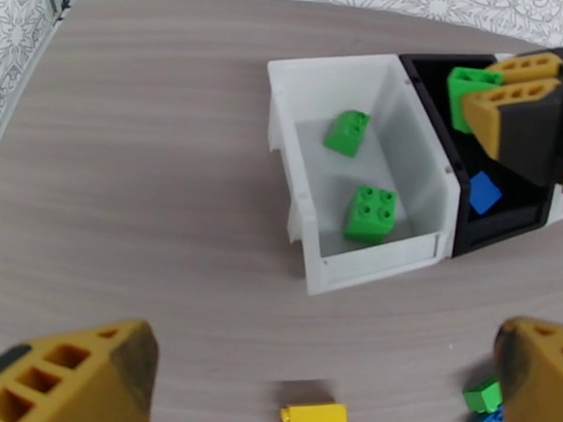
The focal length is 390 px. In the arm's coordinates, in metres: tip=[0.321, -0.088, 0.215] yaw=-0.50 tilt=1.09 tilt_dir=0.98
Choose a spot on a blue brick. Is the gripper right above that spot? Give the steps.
Blue brick: pixel (485, 195)
Where the gripper would land: (274, 378)
Offset right in the image: about 0.181 m
Offset up in the image: about 0.151 m
Image right, in the arm's axes = (cos(yaw), sin(yaw)) = (cos(-0.50), sin(-0.50)) = (0.878, -0.479)
Image up, in the arm's axes = (-sin(yaw), cos(yaw)) = (0.479, 0.878)
Move = offset right * image right + offset up * image up = 0.181 * (0.878, -0.479) + 0.151 * (0.479, 0.878) = (0.231, 0.046) m
New position = tip + move = (0.321, -0.088) + (0.231, 0.046) = (0.552, -0.042) m
Distance to move = sqrt(0.231^2 + 0.046^2) = 0.236 m
Lined up (within 0.02 m)? 0.236 >= 0.02, so no
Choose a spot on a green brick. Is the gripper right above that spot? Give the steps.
Green brick: pixel (485, 397)
Where the gripper would land: (274, 378)
Offset right in the image: about 0.159 m
Offset up in the image: about -0.028 m
Image right, in the arm's axes = (cos(yaw), sin(yaw)) = (cos(-0.50), sin(-0.50)) = (0.878, -0.479)
Image up, in the arm's axes = (-sin(yaw), cos(yaw)) = (0.479, 0.878)
Move = offset right * image right + offset up * image up = 0.159 * (0.878, -0.479) + (-0.028) * (0.479, 0.878) = (0.126, -0.101) m
New position = tip + move = (0.321, -0.088) + (0.126, -0.101) = (0.447, -0.189) m
Distance to move = sqrt(0.126^2 + (-0.101)^2) = 0.161 m
Lined up (within 0.02 m)? 0.161 >= 0.02, so no
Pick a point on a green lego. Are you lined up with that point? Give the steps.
Green lego: pixel (345, 135)
Where the gripper would land: (274, 378)
Offset right in the image: about 0.052 m
Offset up in the image: about 0.207 m
Image right, in the arm's axes = (cos(yaw), sin(yaw)) = (cos(-0.50), sin(-0.50)) = (0.878, -0.479)
Image up, in the arm's axes = (-sin(yaw), cos(yaw)) = (0.479, 0.878)
Move = offset right * image right + offset up * image up = 0.052 * (0.878, -0.479) + 0.207 * (0.479, 0.878) = (0.145, 0.157) m
New position = tip + move = (0.321, -0.088) + (0.145, 0.157) = (0.466, 0.069) m
Distance to move = sqrt(0.145^2 + 0.157^2) = 0.214 m
Lined up (within 0.02 m)? 0.214 >= 0.02, so no
